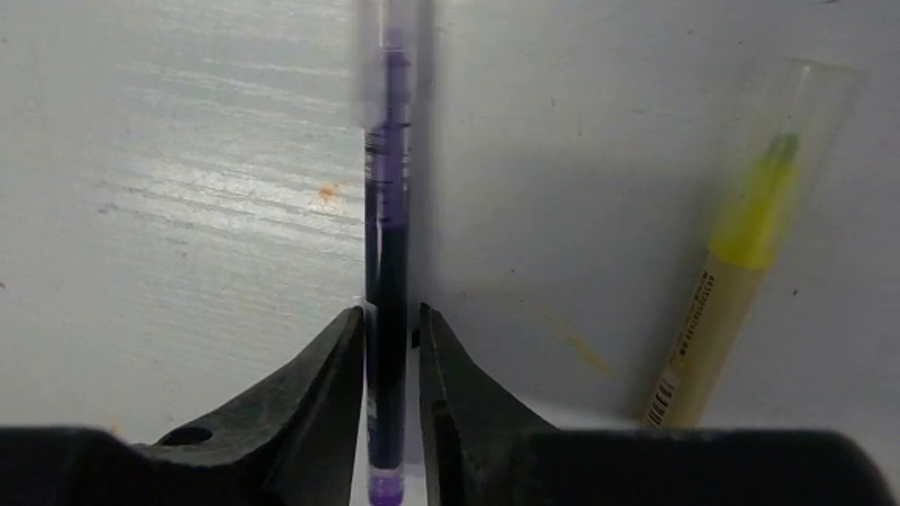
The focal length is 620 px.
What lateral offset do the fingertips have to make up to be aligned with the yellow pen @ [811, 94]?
Right by 3.1 in.

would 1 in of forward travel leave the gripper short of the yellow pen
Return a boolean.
False

